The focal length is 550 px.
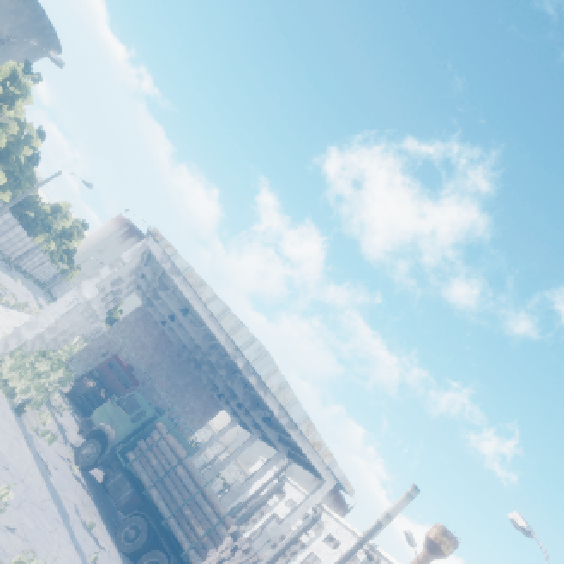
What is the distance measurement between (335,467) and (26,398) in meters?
13.1

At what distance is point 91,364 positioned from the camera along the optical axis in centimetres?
4112

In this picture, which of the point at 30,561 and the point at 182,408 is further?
the point at 182,408

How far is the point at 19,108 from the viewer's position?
3959cm

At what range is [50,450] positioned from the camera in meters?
19.5

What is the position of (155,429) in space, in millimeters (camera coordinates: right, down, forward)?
(-5172, 5941, 21776)

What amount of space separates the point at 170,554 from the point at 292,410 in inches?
307

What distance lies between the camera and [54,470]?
18.0 metres

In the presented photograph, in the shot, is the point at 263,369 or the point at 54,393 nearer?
the point at 263,369

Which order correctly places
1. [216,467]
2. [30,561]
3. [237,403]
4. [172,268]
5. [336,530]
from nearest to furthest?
[30,561] < [172,268] < [237,403] < [216,467] < [336,530]

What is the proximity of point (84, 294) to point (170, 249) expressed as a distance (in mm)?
3951

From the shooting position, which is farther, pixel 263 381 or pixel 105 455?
pixel 263 381

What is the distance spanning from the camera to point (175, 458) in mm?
20293

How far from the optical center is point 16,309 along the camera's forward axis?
3840cm

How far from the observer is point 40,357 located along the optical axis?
32.2 meters

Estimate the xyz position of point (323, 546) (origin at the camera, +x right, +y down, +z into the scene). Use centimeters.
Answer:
(390, 2648, 5550)

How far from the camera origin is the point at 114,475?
2039 centimetres

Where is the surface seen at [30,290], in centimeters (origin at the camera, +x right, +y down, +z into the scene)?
(-2968, 104, 6231)

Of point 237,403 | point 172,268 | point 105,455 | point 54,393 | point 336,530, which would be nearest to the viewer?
point 105,455

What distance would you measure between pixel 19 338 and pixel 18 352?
4.91 meters

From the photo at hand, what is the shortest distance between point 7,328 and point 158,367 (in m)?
14.8

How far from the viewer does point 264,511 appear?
7344cm

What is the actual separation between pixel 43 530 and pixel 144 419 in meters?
8.78
